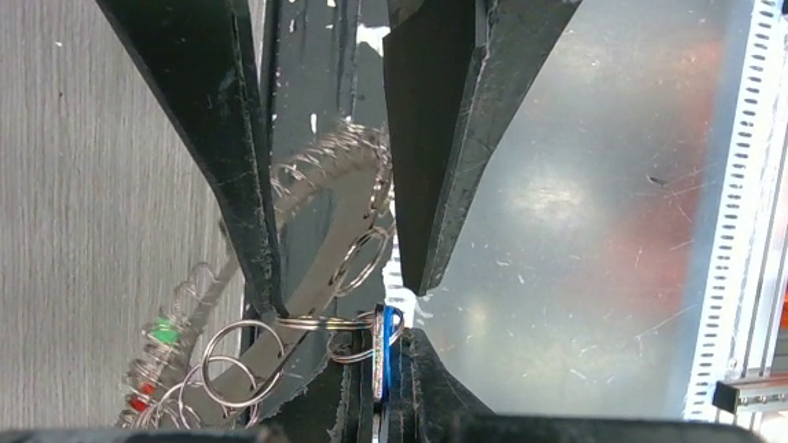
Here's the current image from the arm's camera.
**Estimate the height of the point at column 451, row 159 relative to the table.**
Around 322 mm.

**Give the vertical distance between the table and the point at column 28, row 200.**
Around 0 mm.

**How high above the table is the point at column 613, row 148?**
Around 0 mm.

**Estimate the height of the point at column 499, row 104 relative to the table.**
Around 330 mm.

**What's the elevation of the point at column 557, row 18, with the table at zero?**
Around 340 mm.

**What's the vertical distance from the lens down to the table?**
Around 418 mm.

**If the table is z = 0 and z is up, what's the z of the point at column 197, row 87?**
Around 331 mm.

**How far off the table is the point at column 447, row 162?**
Around 321 mm.

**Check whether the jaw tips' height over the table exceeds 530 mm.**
No.

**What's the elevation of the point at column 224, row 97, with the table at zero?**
Around 330 mm.

